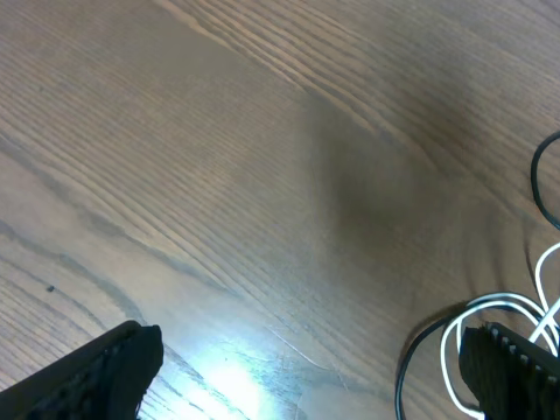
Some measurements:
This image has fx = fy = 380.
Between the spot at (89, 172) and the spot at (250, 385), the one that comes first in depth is the spot at (250, 385).
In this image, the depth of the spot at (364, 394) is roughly 0.288 m.
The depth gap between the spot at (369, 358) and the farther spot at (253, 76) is 0.059 m.
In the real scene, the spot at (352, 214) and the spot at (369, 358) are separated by 0.117 m, point to point.
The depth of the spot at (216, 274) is 0.317 m.
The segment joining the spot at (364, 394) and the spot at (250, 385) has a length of 0.089 m.
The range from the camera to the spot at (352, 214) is 0.317 m.
